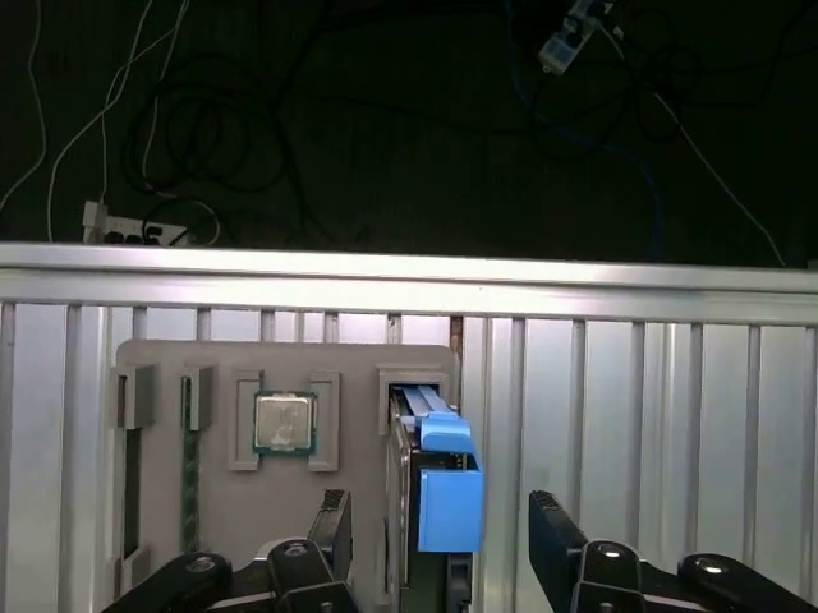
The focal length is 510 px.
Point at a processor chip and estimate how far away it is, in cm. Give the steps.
Position in the image: (285, 414)
Edge pixels: (285, 392), (285, 452)
Span in the image = 452 - 392 = 60 px
Actual span ~ 3.6 cm
Distance from the camera = focal length * actual span / span in the image = 510 * 3.6 / 60 = 30.6 cm
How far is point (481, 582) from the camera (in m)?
0.321
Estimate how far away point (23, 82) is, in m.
1.131
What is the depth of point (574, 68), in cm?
115.6
